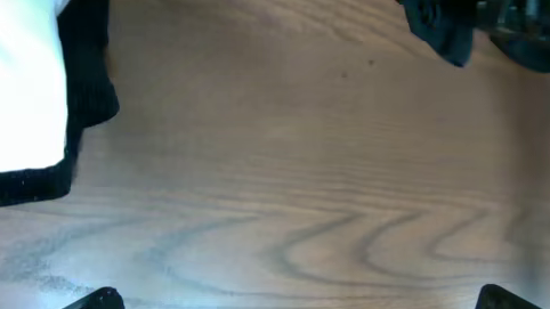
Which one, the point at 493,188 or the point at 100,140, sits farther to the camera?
the point at 493,188

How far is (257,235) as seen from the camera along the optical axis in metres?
0.35

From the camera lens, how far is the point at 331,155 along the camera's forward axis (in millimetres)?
378

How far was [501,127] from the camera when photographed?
0.47 meters

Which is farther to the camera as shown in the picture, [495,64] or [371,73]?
[495,64]

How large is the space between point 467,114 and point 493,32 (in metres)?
0.13

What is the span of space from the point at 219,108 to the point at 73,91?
0.13 metres

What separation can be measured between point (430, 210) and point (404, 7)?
0.763 feet

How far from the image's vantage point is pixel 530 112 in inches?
19.48

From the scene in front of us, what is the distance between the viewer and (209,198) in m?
0.33

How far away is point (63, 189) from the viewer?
26.9 centimetres

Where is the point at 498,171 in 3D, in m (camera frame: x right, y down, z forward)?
(0.292, 0.022, 0.469)

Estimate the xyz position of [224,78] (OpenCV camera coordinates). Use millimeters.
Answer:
(-45, -68, 340)

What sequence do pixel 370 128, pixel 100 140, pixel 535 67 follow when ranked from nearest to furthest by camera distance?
pixel 100 140
pixel 370 128
pixel 535 67

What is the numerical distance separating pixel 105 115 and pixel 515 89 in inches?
19.53

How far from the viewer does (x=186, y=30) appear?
1.081 feet

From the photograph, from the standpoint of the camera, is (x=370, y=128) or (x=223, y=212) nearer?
(x=223, y=212)

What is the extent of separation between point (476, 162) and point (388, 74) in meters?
0.17

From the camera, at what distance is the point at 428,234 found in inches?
16.62

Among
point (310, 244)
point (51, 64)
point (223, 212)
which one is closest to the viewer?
point (51, 64)

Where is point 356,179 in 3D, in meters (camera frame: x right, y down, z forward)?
(0.086, 0.027, 0.389)

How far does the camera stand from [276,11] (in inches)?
14.20

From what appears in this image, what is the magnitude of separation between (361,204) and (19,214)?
0.990 ft
